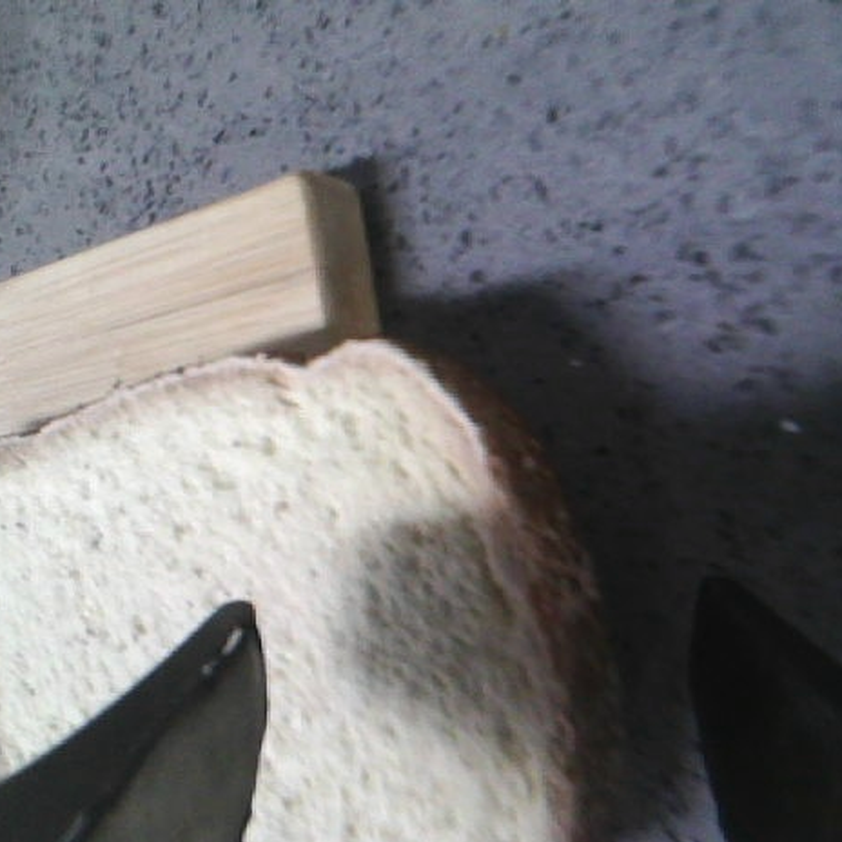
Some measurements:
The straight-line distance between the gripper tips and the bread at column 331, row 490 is 0.04 m.
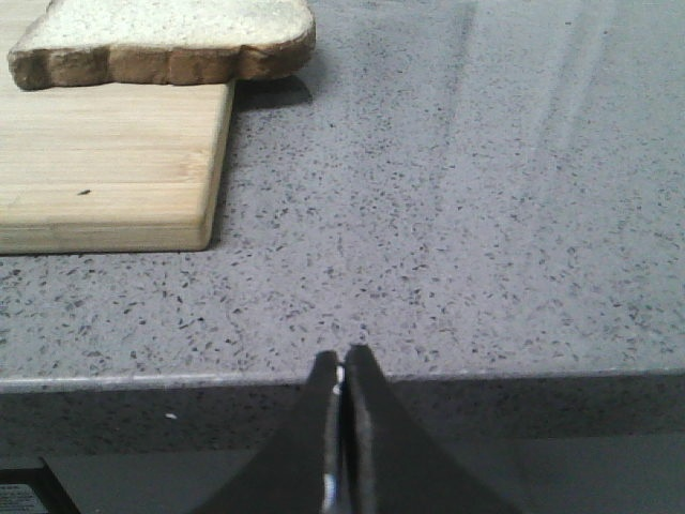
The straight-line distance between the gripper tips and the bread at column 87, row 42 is 0.21 m.
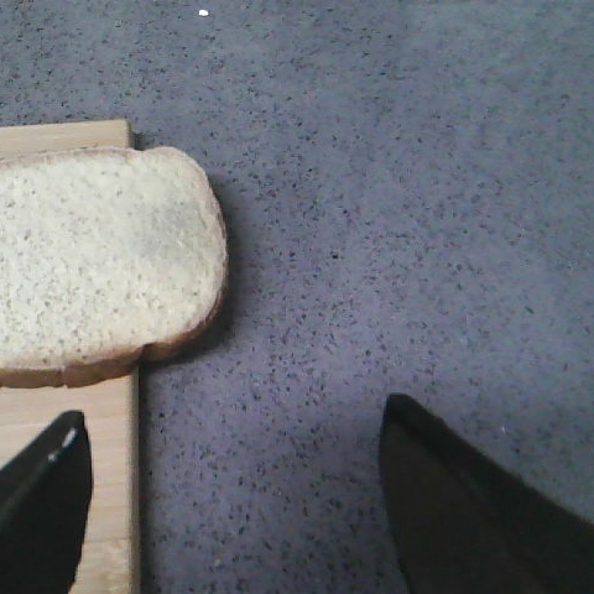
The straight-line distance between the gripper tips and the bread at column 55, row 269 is 0.17 m.
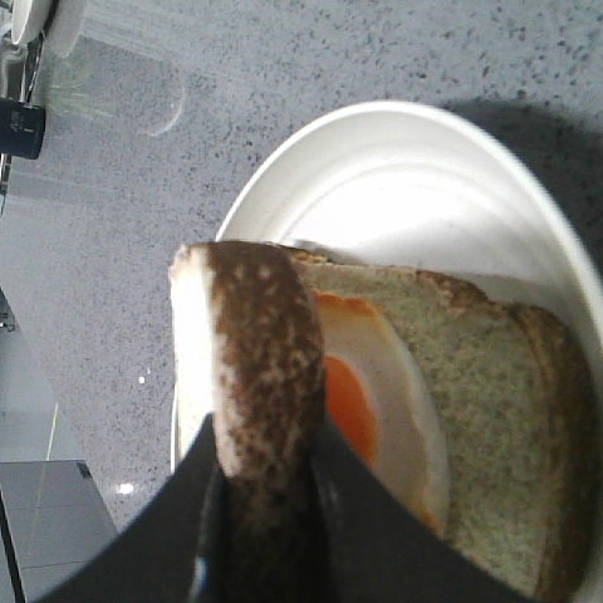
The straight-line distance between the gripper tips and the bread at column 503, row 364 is 0.06 m.
